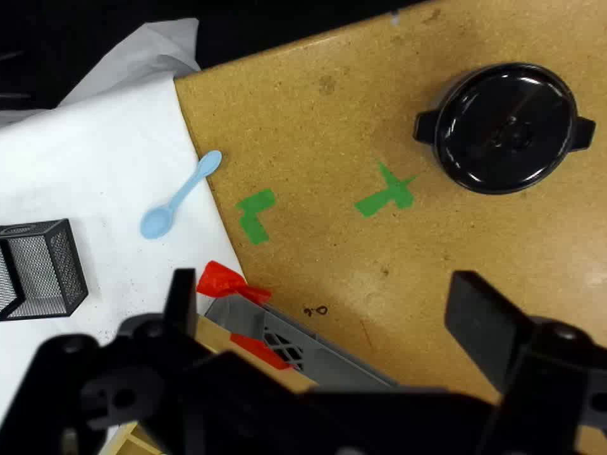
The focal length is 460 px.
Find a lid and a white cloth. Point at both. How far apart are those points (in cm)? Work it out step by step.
Lid: pixel (504, 114), depth ≈ 43.0 cm
White cloth: pixel (119, 139), depth ≈ 55.9 cm
Difference in the image plane ≈ 39.1 cm
Depth difference = 55.9 - 43.0 = 12.9 cm
Straight-line distance = √(difference in the image plane² + depth difference²) = √(39.1² + 12.9²) = 41.2 cm
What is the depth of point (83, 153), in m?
0.571
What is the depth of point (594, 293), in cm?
55.3
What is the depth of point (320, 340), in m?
0.560
